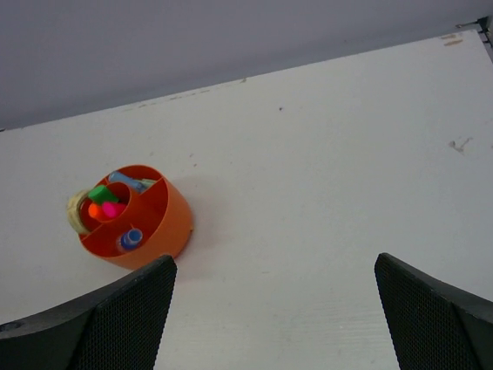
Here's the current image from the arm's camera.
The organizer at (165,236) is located 36 centimetres from the end effector's fingertips.
